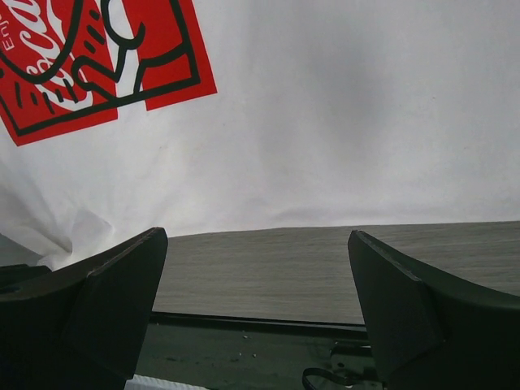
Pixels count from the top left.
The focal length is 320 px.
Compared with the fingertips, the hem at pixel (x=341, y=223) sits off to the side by 6.5cm right.
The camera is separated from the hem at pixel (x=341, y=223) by 24.6cm.
